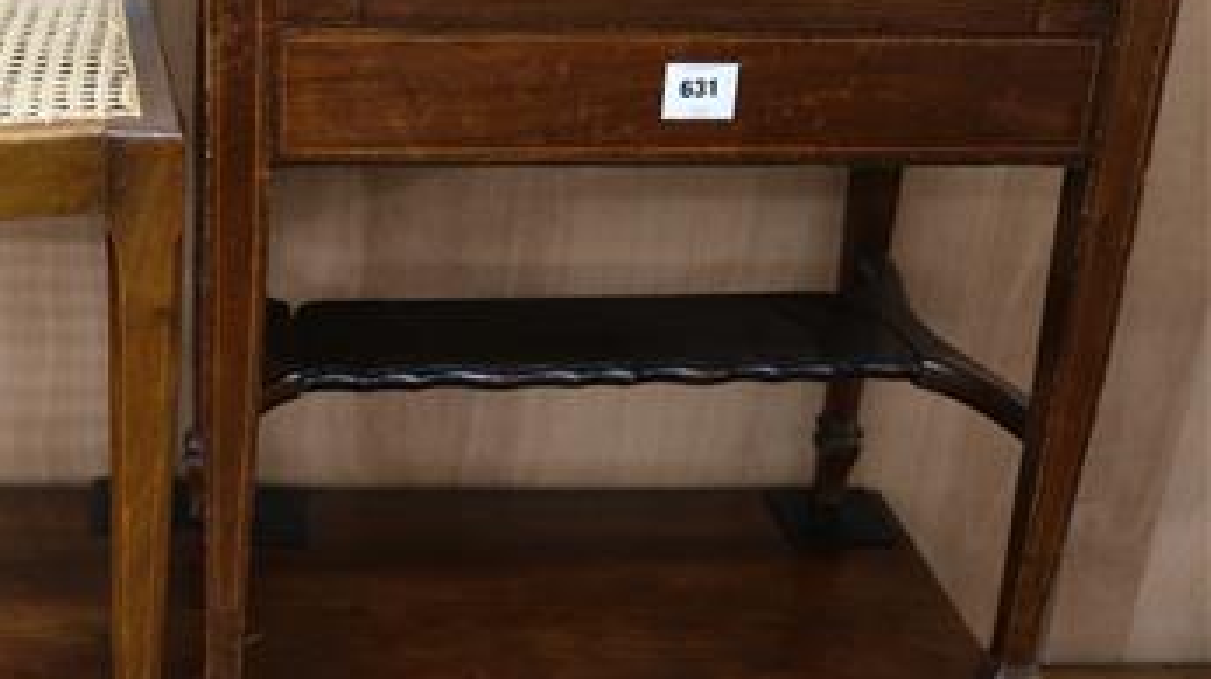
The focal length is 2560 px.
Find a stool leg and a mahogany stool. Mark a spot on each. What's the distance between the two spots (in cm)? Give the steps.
Stool leg: at (232, 348), depth ≈ 144.3 cm
Mahogany stool: at (666, 85), depth ≈ 141.1 cm
Difference across the image ≈ 28.0 cm
Depth difference = 144.3 − 141.1 = 3.2 cm
Straight-line distance = √(difference across the image² + depth difference²) = √(28.0² + 3.2²) = 28.2 cm
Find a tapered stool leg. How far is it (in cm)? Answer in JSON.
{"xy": [1076, 348], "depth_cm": 149.5}
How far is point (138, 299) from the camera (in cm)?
139.5
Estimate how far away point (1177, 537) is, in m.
1.997
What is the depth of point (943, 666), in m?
1.719
